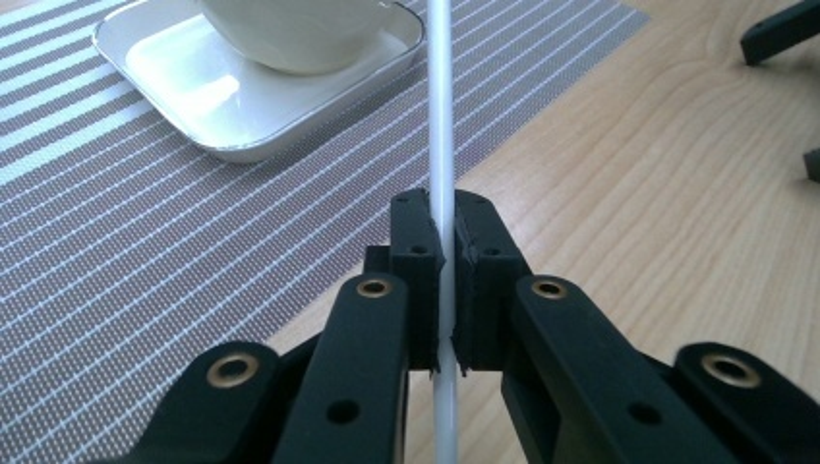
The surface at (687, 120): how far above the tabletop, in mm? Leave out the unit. 0
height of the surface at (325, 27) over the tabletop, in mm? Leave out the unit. 44
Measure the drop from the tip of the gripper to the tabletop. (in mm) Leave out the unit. 63
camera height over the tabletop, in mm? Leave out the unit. 161
